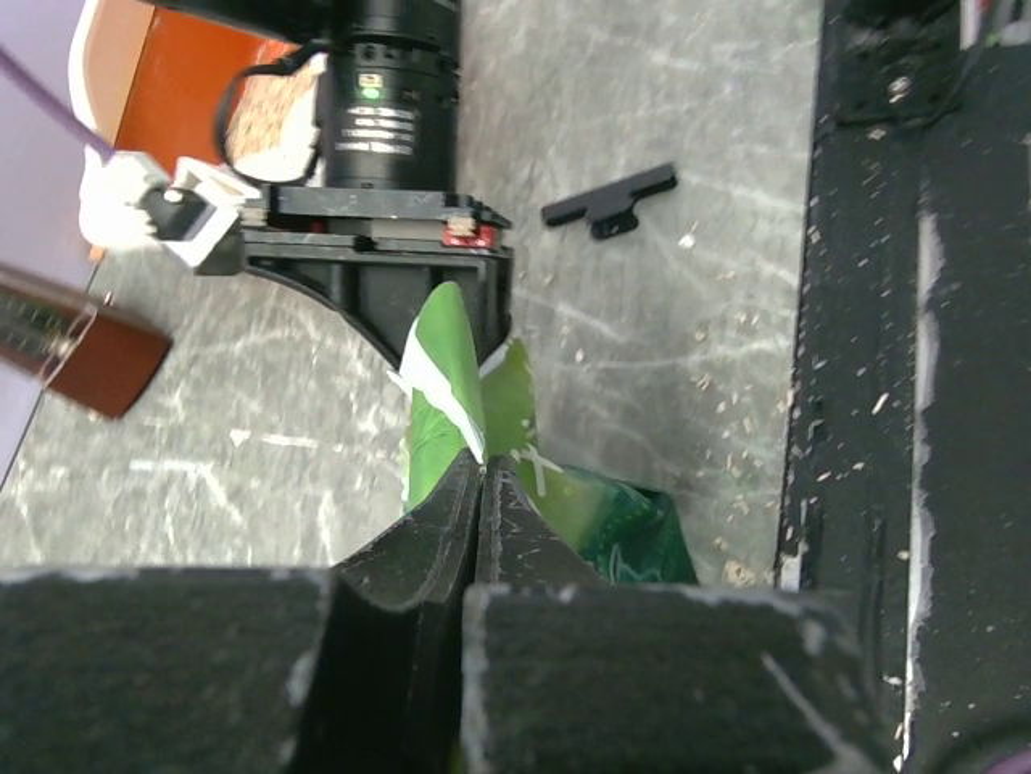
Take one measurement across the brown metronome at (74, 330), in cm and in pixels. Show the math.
Physical size ≈ 8.5 cm
Opposite edges: (47, 388), (89, 298)
Apparent size = √((89 − 47)² + (388 − 298)²) = 99 px
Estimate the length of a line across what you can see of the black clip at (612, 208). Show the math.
Physical size ≈ 3.7 cm
Opposite edges: (605, 186), (622, 233)
Apparent size = √((622 − 605)² + (233 − 186)²) = 50 px
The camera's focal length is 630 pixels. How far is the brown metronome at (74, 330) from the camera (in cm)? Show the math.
Depth = focal length × physical size / apparent size = 630 × 8.5 / 99 = 54.1 cm
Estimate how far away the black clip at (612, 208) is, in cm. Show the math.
Depth = focal length × physical size / apparent size = 630 × 3.7 / 50 = 46.6 cm
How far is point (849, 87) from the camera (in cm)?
41.0
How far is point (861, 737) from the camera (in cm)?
3.0
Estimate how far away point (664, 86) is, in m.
0.48
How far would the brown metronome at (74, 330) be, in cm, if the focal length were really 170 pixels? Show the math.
Depth = focal length × physical size / apparent size = 170 × 8.5 / 99 = 14.6 cm
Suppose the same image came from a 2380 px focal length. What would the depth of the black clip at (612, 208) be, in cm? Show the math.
Depth = focal length × physical size / apparent size = 2380 × 3.7 / 50 = 176.1 cm
